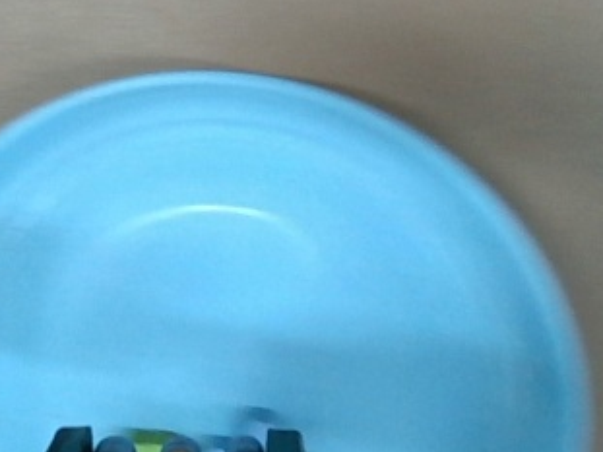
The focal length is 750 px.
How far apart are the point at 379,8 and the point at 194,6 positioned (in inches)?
1.99

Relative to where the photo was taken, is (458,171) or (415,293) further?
(415,293)

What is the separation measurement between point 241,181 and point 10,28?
0.081m

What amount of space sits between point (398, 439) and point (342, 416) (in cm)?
1.8

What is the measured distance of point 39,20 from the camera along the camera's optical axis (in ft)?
0.683

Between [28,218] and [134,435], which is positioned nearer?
[28,218]

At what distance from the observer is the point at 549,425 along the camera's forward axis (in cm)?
21.1

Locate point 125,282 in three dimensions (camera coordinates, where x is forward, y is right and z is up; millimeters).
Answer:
(221, -53, -17)

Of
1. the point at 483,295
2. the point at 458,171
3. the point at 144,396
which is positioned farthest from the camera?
the point at 144,396

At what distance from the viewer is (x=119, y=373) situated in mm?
228

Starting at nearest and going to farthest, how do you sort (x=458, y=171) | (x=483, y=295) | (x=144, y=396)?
1. (x=458, y=171)
2. (x=483, y=295)
3. (x=144, y=396)

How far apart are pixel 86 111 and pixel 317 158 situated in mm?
63

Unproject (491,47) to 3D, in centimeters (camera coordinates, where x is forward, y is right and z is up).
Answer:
(20.8, 5.1, 4.8)

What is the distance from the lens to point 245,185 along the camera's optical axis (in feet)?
0.692

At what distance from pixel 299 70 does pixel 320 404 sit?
0.099 m

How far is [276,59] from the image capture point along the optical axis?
0.688 ft

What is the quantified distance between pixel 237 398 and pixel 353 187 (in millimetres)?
75

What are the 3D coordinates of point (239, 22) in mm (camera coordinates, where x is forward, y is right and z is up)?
(207, -17, 57)

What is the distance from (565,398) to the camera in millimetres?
204

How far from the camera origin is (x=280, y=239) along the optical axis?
0.710ft

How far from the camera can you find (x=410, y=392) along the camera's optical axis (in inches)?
8.87

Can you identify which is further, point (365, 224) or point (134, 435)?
point (134, 435)

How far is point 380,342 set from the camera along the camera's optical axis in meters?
0.222
